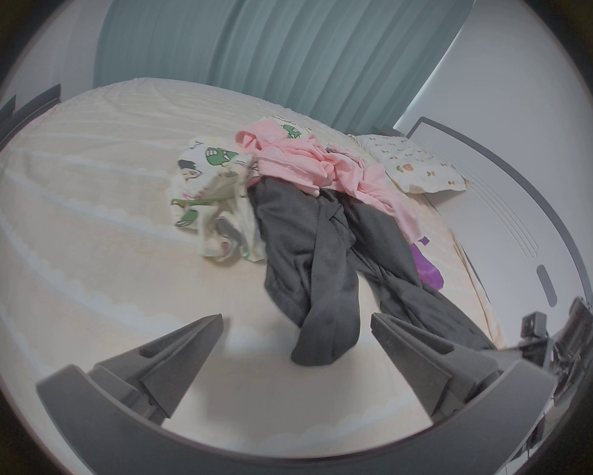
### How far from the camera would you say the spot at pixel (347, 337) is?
Close to 105 mm.

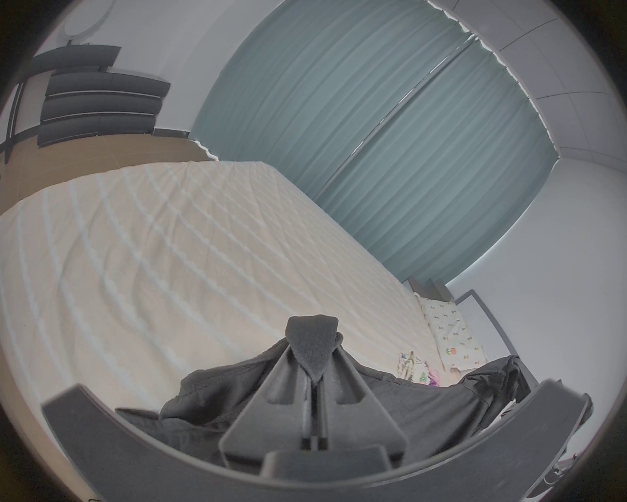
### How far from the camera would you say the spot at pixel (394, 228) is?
Close to 1459 mm.

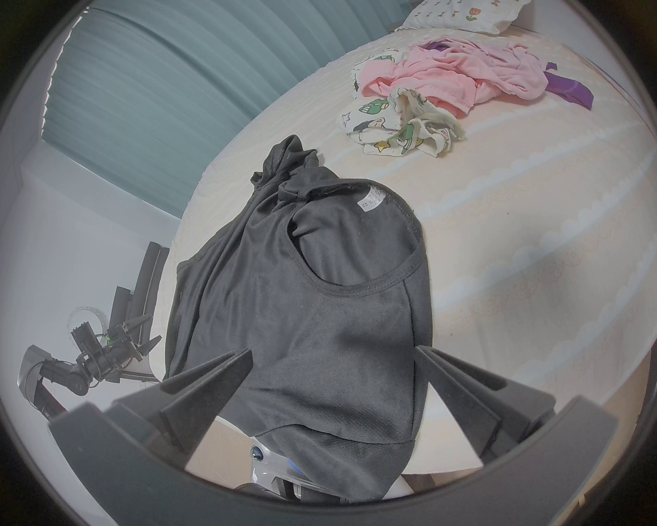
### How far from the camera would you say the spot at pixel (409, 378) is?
Close to 104 mm.

